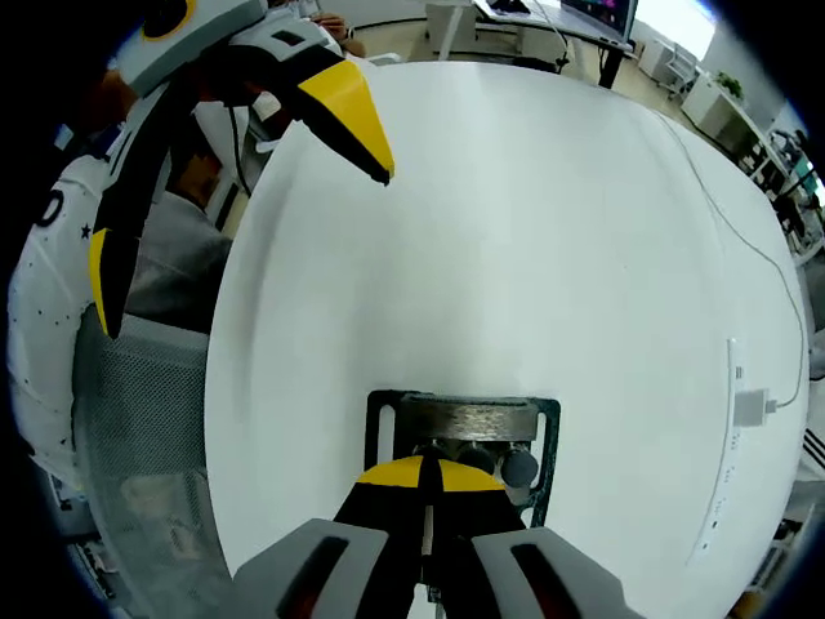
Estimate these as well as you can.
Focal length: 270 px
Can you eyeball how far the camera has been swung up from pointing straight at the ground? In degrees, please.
17 deg

